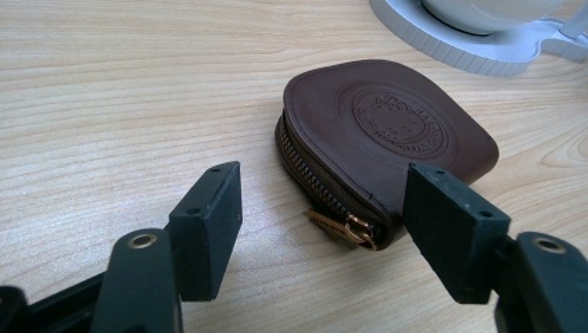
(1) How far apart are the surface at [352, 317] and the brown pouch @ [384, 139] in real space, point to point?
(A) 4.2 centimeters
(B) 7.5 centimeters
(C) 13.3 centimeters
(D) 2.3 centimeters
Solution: B
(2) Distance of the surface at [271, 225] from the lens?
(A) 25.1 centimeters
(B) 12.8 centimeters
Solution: B
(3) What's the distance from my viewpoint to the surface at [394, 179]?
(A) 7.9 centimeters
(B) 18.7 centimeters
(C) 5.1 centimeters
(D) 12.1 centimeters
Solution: D
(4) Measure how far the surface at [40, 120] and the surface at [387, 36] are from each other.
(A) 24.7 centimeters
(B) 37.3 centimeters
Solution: A
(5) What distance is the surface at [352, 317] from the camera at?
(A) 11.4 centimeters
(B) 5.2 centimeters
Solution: A
